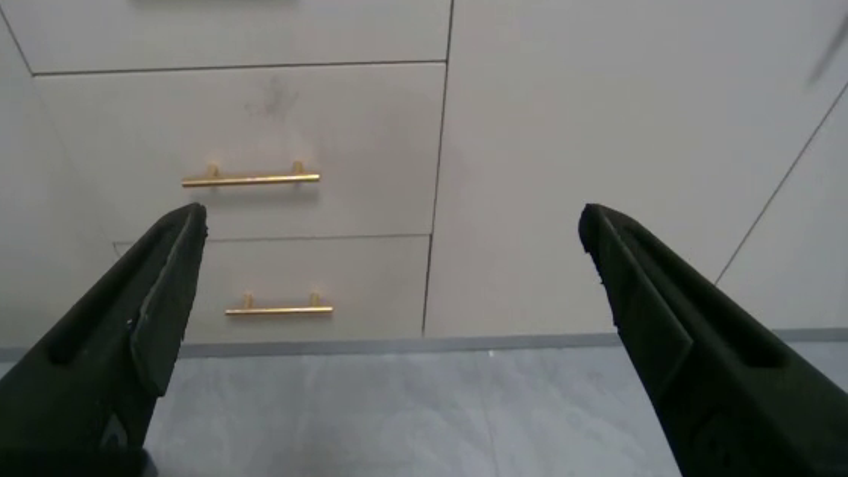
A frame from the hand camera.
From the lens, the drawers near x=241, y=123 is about 21 in away.
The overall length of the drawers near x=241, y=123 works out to 16 in.
